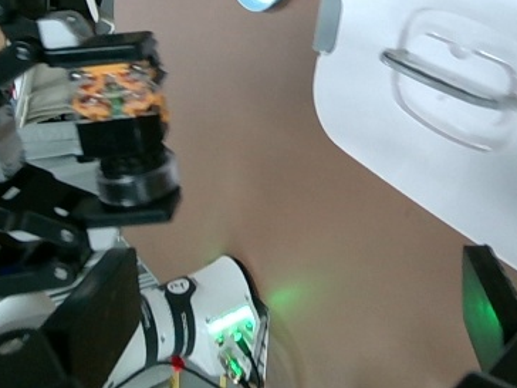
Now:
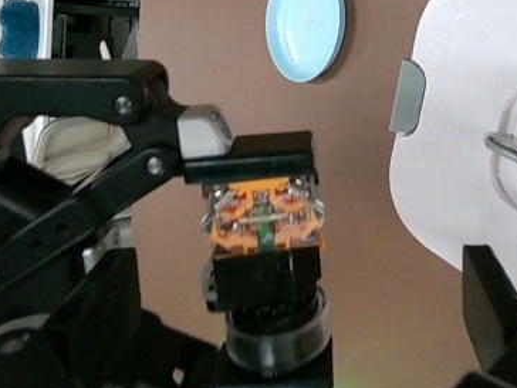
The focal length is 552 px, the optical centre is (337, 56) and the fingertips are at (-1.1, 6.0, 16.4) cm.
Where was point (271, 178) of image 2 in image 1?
[112, 63]
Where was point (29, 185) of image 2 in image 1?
out of view
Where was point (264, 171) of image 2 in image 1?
[105, 57]
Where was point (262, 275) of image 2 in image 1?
[113, 135]
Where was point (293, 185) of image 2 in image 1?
[132, 69]
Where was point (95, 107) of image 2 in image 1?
out of view
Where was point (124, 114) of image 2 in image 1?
out of view
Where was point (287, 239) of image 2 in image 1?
[132, 109]
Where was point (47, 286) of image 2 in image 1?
out of view
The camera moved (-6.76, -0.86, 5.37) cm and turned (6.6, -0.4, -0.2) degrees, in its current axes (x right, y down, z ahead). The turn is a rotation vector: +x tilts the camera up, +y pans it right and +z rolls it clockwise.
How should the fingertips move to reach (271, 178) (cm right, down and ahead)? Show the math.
Match in image 1: (112, 63)
Lens distortion: small
Corrected for the turn = (112, 63) rotated by (-6.6, 0.4, 0.2) degrees = (115, 126)
Disparity in x = 115 - 271 = -156 px
Pixels from centre = 115 - 337 = -222 px
Depth = (focal length * move right - pixels from centre * move ahead) / disparity = (552 * (-6.76) - (-222) * 5.37) / (-156) = (-3731.52 - (-1192.14)) / (-156) = -2539.38 / (-156) = 16.3 cm
Right of the camera = (x - centre x) * depth / focal length = (271 - 337) * 16.3 / 552 = -1.9 cm
Down from the camera = (y - centre y) * depth / focal length = (178 - 56) * 16.3 / 552 = 3.6 cm
Offset = (right, down, depth) - fingertips = (-1.9, 3.6, 16.3) - (-1.1, 6.0, 16.4) = (-0.8, -2.4, -0.1) cm
Would the fingertips close on that exact spot? no
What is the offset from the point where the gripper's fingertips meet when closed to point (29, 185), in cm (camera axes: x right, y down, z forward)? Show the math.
Match in image 1: out of view, so can't triangulate
Depth by eye ~ 16.9 cm
Right of the camera = (x - centre x) * depth / focal length = (29 - 337) * 16.9 / 552 = -9.4 cm
Down from the camera = (y - centre y) * depth / focal length = (185 - 56) * 16.9 / 552 = 3.9 cm
Offset = (right, down, depth) - fingertips = (-9.4, 3.9, 16.9) - (-1.1, 6.0, 16.4) = (-8.3, -2.1, 0.5) cm
Would the fingertips close on that exact spot? no
